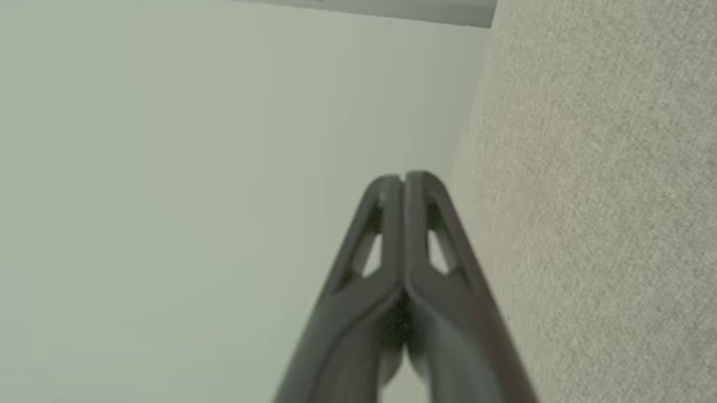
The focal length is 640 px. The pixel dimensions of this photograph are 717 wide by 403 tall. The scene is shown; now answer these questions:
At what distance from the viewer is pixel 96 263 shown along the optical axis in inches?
36.36

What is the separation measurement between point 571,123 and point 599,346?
0.098 metres

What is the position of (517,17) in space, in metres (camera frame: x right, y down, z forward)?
(0.096, -0.111, 0.373)

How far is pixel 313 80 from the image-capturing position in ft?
2.611

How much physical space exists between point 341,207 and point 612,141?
0.670 m

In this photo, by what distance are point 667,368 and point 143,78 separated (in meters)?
0.694

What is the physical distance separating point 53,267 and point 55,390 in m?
0.260

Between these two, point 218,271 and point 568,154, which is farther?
point 218,271

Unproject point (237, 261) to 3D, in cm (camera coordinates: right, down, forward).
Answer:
(-17.4, 8.5, 95.0)

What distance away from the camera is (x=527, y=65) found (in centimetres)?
34.5

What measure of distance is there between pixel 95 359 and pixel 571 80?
948mm

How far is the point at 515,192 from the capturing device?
0.350 m

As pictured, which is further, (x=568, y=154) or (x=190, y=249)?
(x=190, y=249)

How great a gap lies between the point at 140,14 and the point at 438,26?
352mm

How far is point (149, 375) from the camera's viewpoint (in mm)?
1067

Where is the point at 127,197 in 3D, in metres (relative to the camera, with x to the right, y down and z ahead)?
(-0.307, -0.007, 0.867)

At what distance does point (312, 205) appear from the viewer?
0.907 meters

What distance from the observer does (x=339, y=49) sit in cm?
77.6

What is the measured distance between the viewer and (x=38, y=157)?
81.6 cm

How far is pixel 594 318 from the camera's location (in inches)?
10.23

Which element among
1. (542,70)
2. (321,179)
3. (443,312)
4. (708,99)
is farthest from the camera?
(321,179)

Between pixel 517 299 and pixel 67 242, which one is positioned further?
pixel 67 242

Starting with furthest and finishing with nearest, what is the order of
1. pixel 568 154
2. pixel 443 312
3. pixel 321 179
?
pixel 321 179 → pixel 568 154 → pixel 443 312
